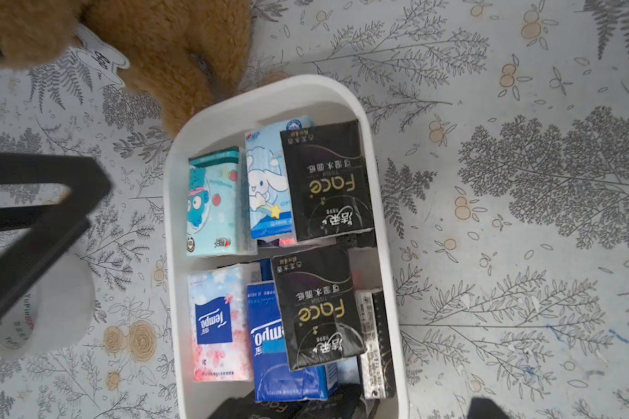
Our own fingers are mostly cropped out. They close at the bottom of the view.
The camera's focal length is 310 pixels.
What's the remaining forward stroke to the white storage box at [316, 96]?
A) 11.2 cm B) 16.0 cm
B

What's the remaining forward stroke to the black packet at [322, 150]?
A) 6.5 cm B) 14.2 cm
B

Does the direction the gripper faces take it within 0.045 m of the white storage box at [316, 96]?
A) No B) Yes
A

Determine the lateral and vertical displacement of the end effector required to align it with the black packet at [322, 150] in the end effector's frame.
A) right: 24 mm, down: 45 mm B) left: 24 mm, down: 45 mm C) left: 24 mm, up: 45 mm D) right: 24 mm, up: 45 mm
C

